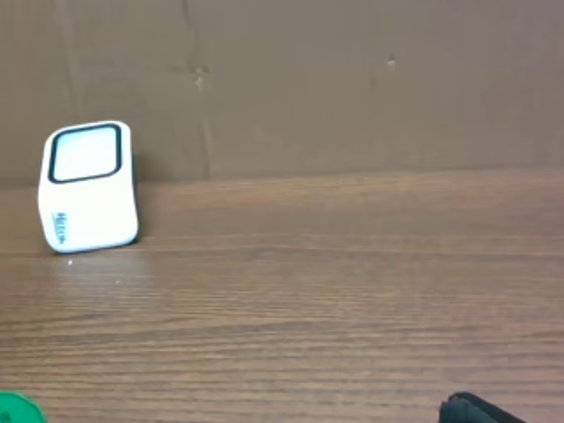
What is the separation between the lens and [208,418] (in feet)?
1.092

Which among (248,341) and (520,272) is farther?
(520,272)

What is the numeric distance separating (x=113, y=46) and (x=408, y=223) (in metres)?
0.352

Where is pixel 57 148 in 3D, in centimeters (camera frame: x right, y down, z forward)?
(-22.5, -6.4, 54.2)

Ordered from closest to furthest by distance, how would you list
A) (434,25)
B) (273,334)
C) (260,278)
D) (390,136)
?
(273,334) → (260,278) → (434,25) → (390,136)

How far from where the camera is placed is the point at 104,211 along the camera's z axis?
50.3cm

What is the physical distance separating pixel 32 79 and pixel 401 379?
0.513 meters

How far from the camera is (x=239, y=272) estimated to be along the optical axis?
18.51 inches

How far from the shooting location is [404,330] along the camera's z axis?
1.310 ft

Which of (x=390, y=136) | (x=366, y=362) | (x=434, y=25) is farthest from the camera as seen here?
(x=390, y=136)

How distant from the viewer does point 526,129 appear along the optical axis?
0.600 m

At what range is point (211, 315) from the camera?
422 mm

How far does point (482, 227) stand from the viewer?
0.516 meters

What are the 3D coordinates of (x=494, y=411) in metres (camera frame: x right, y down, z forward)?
(0.030, 0.029, 0.090)

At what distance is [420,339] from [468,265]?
0.100m

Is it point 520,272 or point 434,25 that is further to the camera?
point 434,25

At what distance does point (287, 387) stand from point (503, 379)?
0.400ft

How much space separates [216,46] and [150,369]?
35.1cm

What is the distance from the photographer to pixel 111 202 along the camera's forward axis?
0.502 metres

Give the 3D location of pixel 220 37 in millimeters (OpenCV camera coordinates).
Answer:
(-64, -178, 583)

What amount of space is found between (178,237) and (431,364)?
0.841 feet

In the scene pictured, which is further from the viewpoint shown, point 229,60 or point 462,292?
point 229,60

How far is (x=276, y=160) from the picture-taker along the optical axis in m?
0.640
